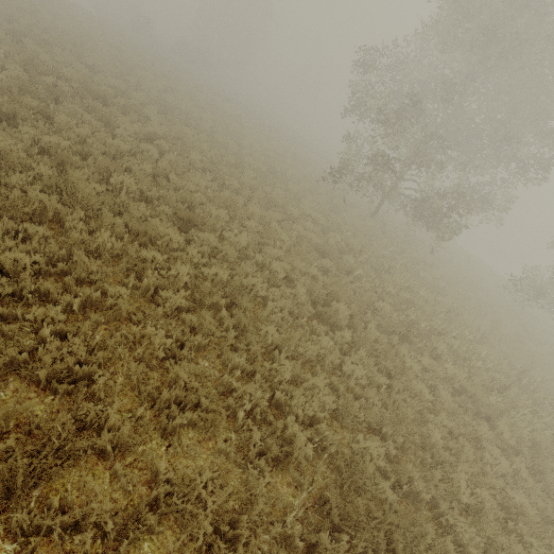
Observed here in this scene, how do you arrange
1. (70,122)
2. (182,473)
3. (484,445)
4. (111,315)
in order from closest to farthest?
(182,473), (111,315), (484,445), (70,122)

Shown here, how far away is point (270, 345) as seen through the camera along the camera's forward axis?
20.6 feet

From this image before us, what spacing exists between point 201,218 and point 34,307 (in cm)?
468

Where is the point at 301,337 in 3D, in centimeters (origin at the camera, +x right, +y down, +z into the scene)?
(53, 134, 677)

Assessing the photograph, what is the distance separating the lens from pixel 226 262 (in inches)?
295

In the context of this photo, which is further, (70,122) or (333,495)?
(70,122)

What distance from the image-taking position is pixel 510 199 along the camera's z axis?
18.4 metres

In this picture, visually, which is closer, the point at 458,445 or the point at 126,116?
the point at 458,445

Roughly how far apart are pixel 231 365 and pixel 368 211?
18.7 metres

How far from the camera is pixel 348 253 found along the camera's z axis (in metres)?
12.4

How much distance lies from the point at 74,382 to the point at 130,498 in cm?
161

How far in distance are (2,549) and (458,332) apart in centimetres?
1248

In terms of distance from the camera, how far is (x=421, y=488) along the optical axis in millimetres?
5129

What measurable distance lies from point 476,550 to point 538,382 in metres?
8.58

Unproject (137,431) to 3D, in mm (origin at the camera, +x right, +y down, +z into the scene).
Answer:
(-1809, 1998, 3930)

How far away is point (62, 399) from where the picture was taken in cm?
372

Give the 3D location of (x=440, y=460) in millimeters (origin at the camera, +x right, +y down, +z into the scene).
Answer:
(3207, 3611, 6116)

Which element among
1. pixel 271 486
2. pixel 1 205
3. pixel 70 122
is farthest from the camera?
pixel 70 122

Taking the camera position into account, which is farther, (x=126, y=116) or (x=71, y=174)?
(x=126, y=116)

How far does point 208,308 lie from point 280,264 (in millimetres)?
2761

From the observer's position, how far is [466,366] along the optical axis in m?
9.42
